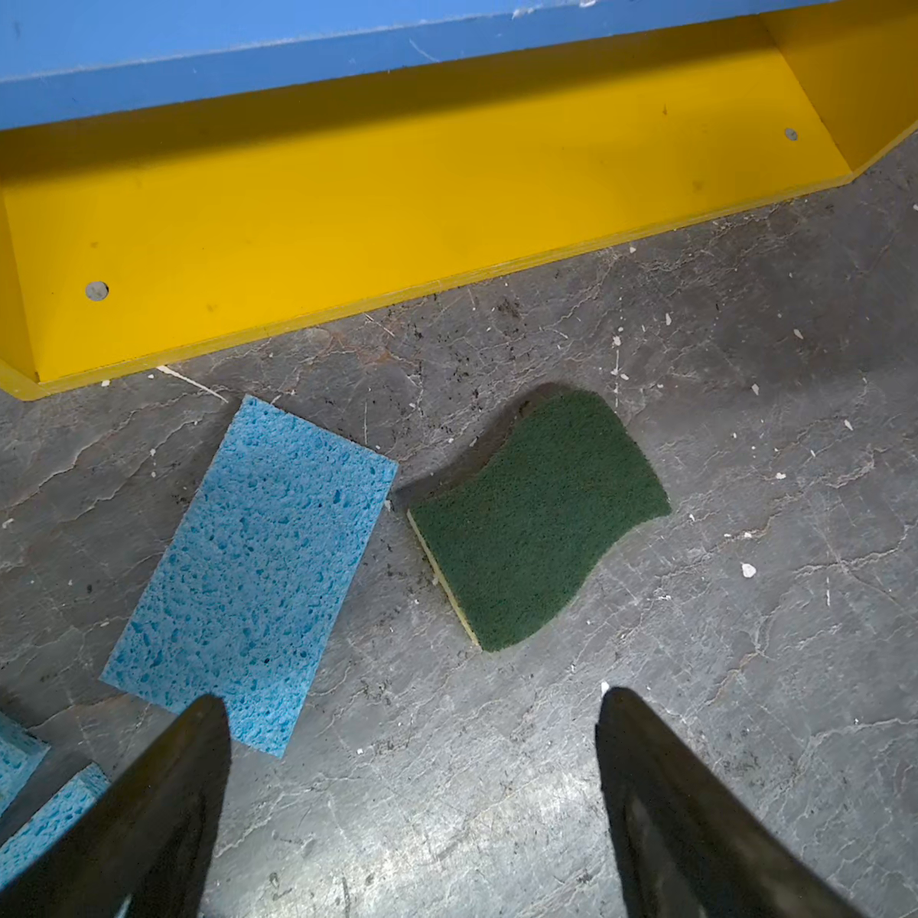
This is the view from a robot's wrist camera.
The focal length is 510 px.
Operator check: the pitted light-blue sponge at x=230, y=623 left or right of TCP?
Left, judging by the image.
In this wrist-cam shot, is the dark green sponge at x=516, y=533 on the left or the right side of the fingers?
It's right for the dark green sponge at x=516, y=533.
How far in front of the end effector tip, along its axis, is the dark green sponge at x=516, y=533?
I'd say 12.2 cm.
How far in front of the tool tip does the pitted light-blue sponge at x=230, y=623 sit along the gripper's axis, ignoring sideways offset?
Estimated 9.2 cm.
